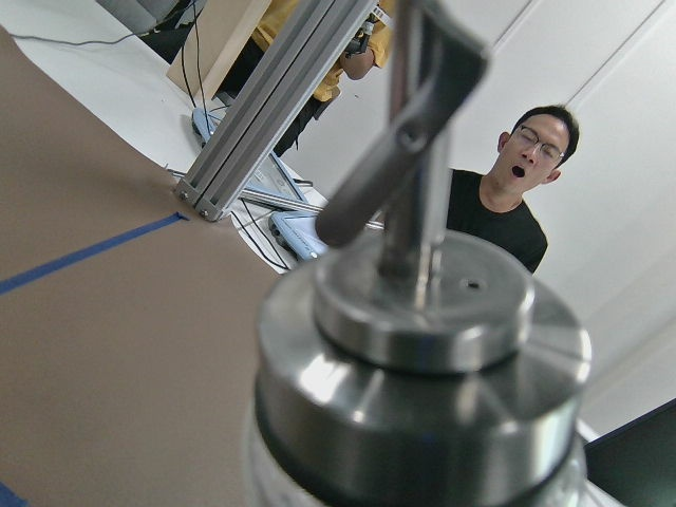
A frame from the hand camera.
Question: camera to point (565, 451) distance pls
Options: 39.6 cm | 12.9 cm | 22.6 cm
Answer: 12.9 cm

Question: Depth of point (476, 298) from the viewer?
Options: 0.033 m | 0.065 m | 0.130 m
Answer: 0.130 m

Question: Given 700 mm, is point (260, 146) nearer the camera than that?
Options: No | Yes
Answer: Yes

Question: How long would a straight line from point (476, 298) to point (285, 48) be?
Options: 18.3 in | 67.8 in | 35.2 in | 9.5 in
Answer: 18.3 in

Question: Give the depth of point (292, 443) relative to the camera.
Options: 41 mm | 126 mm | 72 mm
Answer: 126 mm

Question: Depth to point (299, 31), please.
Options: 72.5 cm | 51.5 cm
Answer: 51.5 cm

